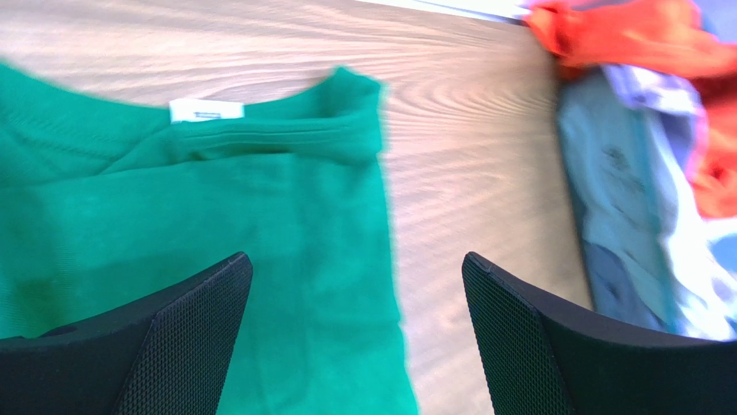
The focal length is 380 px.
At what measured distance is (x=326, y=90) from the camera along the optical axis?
8.88 inches

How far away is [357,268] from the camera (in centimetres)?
23.5

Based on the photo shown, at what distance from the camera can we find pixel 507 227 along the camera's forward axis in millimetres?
322

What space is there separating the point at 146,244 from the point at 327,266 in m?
0.095

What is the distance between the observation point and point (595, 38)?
327 millimetres

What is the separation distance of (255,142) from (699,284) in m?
0.350

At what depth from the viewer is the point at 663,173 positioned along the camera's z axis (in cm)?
29.1

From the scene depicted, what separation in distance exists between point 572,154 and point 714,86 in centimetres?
11.6

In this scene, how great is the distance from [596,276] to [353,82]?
0.324m

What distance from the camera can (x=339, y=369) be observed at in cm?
22.7

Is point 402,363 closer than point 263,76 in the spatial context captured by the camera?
No

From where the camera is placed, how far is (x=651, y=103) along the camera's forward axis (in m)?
0.275

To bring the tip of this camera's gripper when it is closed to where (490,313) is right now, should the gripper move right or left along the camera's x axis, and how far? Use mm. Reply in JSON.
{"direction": "right", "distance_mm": 43}

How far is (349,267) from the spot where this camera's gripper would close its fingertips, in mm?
85

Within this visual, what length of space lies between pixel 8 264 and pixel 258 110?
12.6 cm

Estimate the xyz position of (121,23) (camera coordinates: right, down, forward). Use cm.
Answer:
(-11.4, -8.6, 16.9)

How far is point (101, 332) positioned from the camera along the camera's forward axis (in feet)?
0.233

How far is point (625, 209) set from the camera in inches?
13.16

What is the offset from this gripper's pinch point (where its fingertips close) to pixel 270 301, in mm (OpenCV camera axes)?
(-49, 29, 55)

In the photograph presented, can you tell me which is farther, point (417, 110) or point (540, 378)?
point (417, 110)

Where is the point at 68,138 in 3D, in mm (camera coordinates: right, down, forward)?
(-128, -32, 157)

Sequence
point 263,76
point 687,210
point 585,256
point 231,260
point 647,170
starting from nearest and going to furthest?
point 231,260, point 263,76, point 687,210, point 647,170, point 585,256

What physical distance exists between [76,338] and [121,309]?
0.024 meters

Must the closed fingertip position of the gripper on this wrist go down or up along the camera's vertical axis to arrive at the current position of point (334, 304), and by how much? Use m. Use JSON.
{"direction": "down", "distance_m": 0.037}

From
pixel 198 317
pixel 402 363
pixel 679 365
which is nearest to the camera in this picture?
pixel 679 365

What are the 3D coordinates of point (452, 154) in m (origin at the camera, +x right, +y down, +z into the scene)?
(0.062, -0.045, 0.287)
